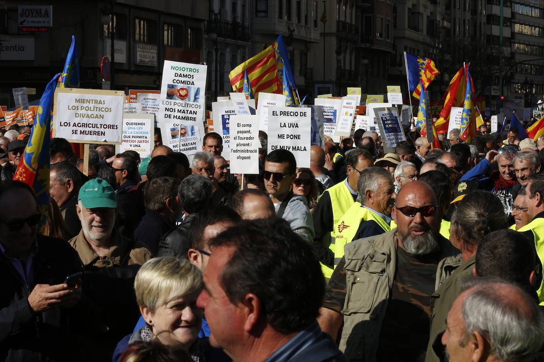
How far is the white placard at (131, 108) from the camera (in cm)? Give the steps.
Endpoints: (123, 108), (141, 108)
True size ≈ 35.4 cm
Size in the image = 141 - 123 = 18 px
Focal length ≈ 810 px
Distance from the camera = focal length × true size / size in the image = 810 × 35.4 / 18 = 1593.0 cm
